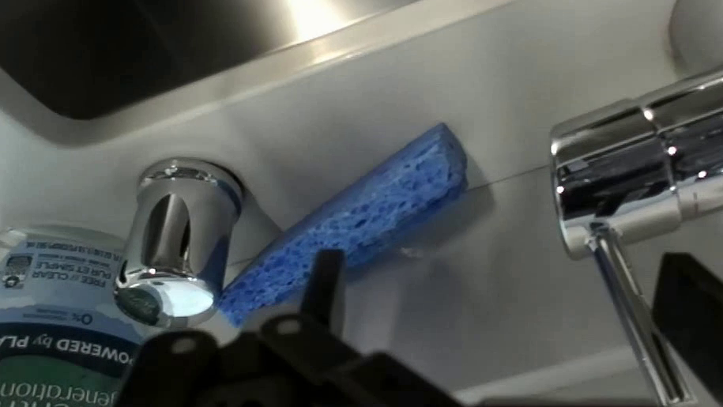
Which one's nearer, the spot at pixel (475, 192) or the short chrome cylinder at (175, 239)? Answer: short chrome cylinder at (175, 239)
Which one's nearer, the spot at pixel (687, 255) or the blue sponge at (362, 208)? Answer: spot at pixel (687, 255)
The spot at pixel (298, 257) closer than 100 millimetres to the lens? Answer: No.
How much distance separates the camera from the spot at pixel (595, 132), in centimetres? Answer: 19.4
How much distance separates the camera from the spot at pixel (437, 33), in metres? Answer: 0.224
